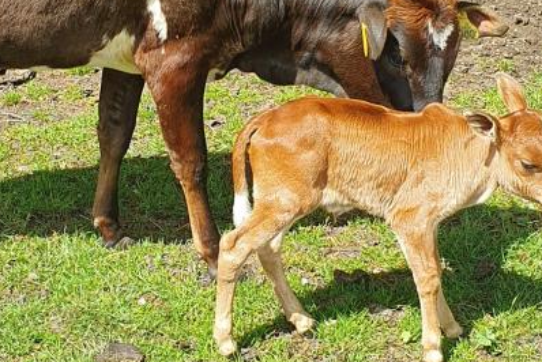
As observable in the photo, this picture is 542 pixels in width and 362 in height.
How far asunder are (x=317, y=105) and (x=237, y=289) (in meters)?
1.20

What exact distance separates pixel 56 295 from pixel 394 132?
6.39ft

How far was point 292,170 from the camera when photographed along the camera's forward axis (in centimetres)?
549

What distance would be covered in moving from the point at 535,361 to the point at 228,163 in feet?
8.51

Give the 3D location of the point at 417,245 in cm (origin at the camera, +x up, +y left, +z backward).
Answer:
(-30, -67, -560)

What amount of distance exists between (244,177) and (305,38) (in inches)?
51.2

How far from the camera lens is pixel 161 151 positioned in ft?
25.9

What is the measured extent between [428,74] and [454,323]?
1396 millimetres

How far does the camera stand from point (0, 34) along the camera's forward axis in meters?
6.04

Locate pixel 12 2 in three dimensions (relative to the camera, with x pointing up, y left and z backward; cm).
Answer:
(91, 131, -596)

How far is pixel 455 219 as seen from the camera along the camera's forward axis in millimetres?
7166

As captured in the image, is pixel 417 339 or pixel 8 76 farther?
pixel 8 76

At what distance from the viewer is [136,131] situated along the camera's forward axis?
8.15 metres

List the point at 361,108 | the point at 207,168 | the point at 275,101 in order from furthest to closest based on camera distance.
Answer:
1. the point at 275,101
2. the point at 207,168
3. the point at 361,108

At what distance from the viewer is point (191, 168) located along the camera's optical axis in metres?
6.38

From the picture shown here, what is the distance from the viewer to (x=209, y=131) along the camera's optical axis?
811 cm

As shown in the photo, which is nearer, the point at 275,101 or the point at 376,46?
the point at 376,46

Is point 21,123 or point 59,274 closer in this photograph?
point 59,274

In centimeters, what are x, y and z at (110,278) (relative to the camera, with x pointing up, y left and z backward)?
(-52, 85, -637)

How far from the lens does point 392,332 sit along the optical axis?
600cm

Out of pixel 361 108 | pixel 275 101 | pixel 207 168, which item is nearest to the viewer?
pixel 361 108

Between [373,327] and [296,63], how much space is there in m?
1.64

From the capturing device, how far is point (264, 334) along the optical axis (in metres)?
5.95
